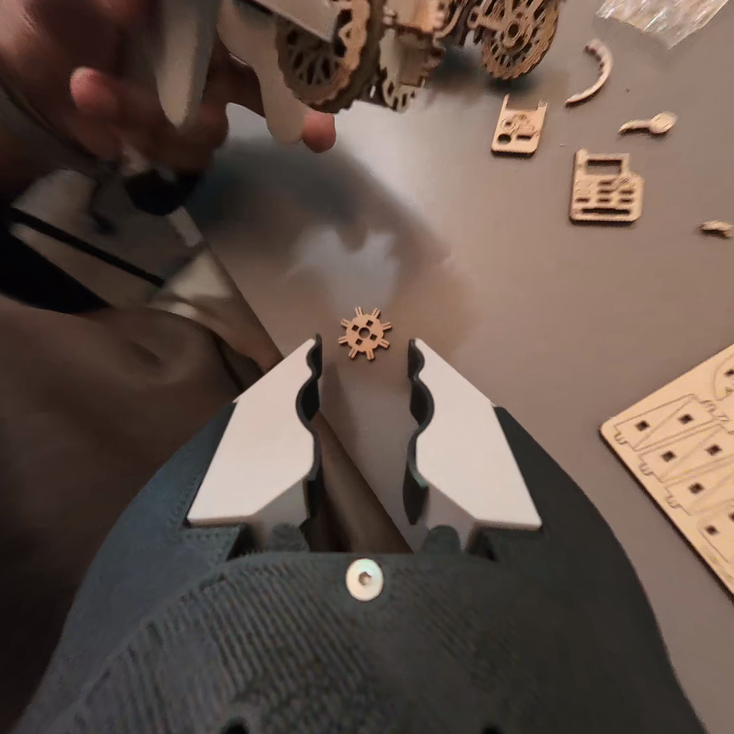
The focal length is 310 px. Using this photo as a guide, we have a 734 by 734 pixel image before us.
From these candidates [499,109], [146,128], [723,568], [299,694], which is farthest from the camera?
[499,109]

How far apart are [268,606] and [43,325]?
0.205m

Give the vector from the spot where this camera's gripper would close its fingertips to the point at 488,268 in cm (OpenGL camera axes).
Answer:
(6.2, 3.6, -0.4)

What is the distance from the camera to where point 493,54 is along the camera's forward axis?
0.162m

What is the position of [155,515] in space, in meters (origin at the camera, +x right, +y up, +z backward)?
(-0.043, -0.030, -0.063)

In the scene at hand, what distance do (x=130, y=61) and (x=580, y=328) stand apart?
0.231m

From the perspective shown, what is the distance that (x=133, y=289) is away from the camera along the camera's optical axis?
1121 mm

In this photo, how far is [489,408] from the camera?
9.1 centimetres

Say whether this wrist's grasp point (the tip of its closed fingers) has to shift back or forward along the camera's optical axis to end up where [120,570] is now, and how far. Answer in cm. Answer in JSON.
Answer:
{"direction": "back", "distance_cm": 9.8}

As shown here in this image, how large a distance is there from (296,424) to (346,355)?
83 millimetres

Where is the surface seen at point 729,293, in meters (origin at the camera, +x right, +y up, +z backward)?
(0.157, 0.032, -0.133)

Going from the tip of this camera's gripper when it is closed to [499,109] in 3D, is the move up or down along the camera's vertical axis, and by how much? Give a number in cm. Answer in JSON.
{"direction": "up", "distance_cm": 12.7}

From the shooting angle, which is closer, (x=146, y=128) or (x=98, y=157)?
(x=146, y=128)

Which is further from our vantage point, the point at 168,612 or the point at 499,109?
the point at 499,109

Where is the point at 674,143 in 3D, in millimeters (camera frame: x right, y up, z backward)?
(147, 107, -147)

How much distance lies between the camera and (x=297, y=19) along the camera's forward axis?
79mm

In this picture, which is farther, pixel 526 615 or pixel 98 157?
pixel 98 157

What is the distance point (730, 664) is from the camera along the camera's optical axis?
115mm

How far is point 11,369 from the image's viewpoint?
5.43 inches

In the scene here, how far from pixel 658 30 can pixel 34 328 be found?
0.352 metres

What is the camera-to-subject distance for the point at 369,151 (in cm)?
18.1

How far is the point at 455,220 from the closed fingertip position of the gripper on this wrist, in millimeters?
80

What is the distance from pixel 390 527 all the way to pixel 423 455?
0.090 metres

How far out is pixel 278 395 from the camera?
9.6cm

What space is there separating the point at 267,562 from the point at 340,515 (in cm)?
10.8

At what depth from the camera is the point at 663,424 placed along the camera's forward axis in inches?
5.09

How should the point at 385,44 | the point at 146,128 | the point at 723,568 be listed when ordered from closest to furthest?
1. the point at 385,44
2. the point at 723,568
3. the point at 146,128
